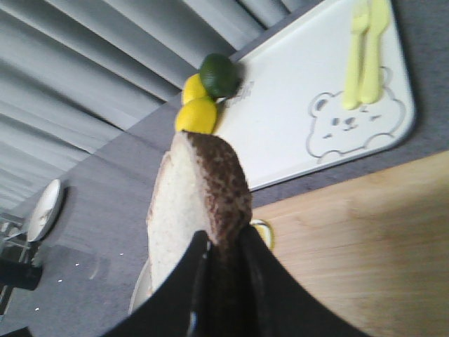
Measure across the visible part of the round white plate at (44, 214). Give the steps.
Real span: about 20.4 cm
Edges: (32, 241), (60, 181)
Apparent span = sqrt((60 - 32)^2 + (241 - 181)^2) = 66 px
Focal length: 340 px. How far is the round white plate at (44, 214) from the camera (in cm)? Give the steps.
Distance from the camera = focal length * real span / apparent span = 340 * 20.4 / 66 = 105.1 cm
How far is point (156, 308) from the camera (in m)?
0.071
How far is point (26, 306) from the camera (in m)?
0.963
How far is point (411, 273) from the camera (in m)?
0.263
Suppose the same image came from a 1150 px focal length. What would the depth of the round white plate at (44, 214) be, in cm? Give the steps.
Distance from the camera = focal length * real span / apparent span = 1150 * 20.4 / 66 = 355.5 cm
